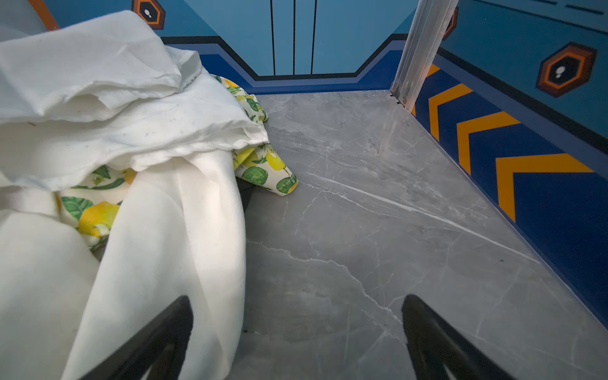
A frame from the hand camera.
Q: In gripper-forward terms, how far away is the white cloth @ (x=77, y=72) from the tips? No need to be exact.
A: 9 centimetres
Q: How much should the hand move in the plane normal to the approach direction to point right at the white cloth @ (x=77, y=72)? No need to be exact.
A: 14 centimetres left, then 9 centimetres up
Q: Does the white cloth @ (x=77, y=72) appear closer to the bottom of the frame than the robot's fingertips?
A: no
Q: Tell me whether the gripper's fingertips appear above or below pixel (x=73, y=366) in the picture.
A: above
